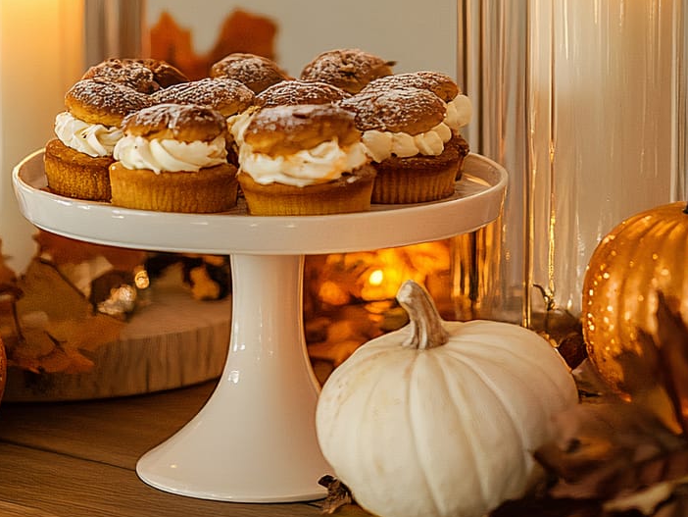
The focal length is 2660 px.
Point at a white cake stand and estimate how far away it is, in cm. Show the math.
Pixel: (264, 320)
Edges: (140, 474), (470, 156)
Apparent size = √((470 - 140)² + (474 - 156)²) = 458 px
Physical size ≈ 22.2 cm
Depth = focal length × physical size / apparent size = 2660 × 22.2 / 458 = 128.9 cm
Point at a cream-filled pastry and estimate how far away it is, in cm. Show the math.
Pixel: (305, 162)
Edges: (240, 158), (370, 167)
Apparent size = √((370 - 240)² + (167 - 158)²) = 130 px
Physical size ≈ 6.1 cm
Depth = focal length × physical size / apparent size = 2660 × 6.1 / 130 = 124.8 cm
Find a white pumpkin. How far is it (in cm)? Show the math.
Pixel: (440, 418)
Edges: (334, 471), (561, 359)
Apparent size = √((561 - 334)² + (471 - 359)²) = 253 px
Physical size ≈ 11.3 cm
Depth = focal length × physical size / apparent size = 2660 × 11.3 / 253 = 118.8 cm
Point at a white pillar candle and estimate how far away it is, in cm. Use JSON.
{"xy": [602, 26], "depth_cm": 136.3}
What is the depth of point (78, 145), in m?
1.280
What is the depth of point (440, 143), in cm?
127.7
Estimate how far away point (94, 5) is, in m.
1.547
